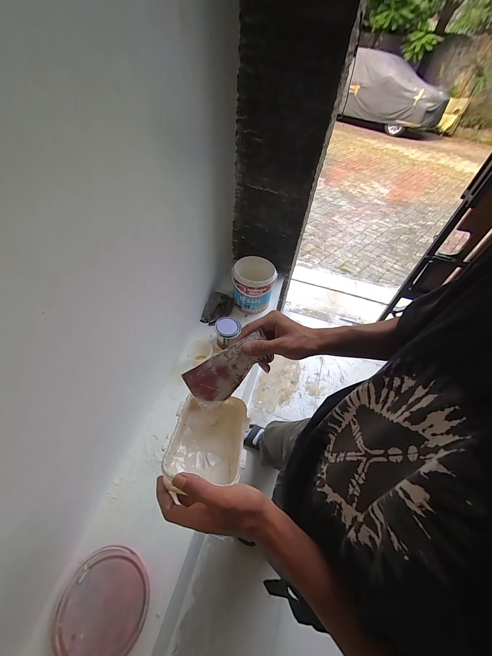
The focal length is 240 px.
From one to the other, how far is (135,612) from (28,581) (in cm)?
26.7

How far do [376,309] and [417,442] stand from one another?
2.245 meters

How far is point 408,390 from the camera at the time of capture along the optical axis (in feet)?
0.772

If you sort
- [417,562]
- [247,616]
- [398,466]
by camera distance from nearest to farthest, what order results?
[417,562]
[398,466]
[247,616]

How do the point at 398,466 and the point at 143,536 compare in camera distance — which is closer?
the point at 398,466

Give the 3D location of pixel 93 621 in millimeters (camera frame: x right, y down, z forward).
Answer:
(-323, 621, 515)

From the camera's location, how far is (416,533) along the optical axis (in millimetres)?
167

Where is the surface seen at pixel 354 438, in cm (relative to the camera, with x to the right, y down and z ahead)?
(12.3, 12.5, 27.7)

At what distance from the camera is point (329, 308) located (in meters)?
2.054

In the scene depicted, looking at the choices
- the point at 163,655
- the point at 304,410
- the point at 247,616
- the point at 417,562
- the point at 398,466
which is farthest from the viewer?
the point at 304,410

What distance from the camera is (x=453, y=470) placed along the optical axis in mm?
159

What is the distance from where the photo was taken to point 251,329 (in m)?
0.346

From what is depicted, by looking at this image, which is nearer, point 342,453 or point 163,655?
point 342,453

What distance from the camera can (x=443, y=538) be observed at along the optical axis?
155 mm

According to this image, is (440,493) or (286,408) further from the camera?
(286,408)

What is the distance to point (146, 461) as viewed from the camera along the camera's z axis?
28.58 inches

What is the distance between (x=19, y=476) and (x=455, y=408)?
3.120ft

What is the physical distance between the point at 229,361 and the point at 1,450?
769 millimetres

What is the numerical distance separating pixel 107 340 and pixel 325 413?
76.8cm

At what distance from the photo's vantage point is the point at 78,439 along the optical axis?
72.8cm

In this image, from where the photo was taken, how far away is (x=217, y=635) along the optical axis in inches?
35.48

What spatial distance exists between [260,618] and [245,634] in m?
0.070

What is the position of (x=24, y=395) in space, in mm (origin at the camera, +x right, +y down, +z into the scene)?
(-656, 201, 721)
